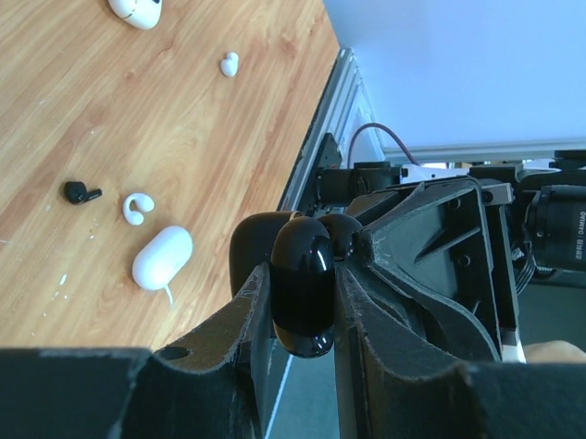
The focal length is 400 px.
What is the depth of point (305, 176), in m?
0.622
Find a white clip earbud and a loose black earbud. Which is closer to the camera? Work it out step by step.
White clip earbud: pixel (137, 207), depth: about 34.9 cm
Loose black earbud: pixel (80, 192), depth: about 29.6 cm
Compare the depths: 29.6 < 34.9
Closer to the camera: loose black earbud
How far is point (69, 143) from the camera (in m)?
0.297
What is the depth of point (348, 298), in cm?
10.9
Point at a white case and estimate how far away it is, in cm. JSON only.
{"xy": [161, 258], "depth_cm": 35.0}
